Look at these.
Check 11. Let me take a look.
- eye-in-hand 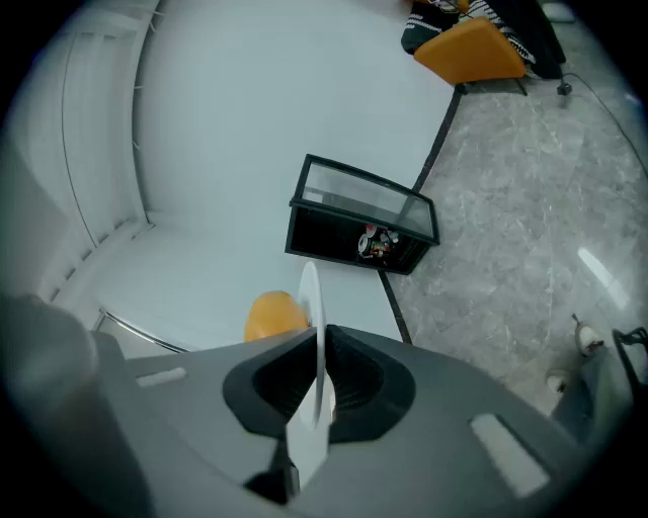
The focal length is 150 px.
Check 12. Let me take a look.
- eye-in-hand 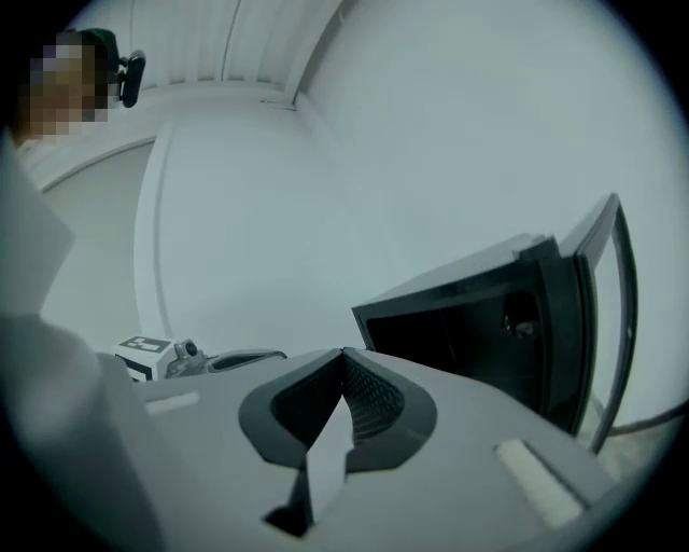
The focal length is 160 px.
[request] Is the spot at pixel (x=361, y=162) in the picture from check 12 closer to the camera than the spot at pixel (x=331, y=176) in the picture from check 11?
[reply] Yep
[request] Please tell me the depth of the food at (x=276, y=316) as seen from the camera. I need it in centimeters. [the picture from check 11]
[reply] 12.4cm
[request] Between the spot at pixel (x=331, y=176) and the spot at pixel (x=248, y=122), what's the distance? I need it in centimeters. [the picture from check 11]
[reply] 72.9cm
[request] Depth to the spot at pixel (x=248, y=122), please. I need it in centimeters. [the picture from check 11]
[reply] 80.9cm
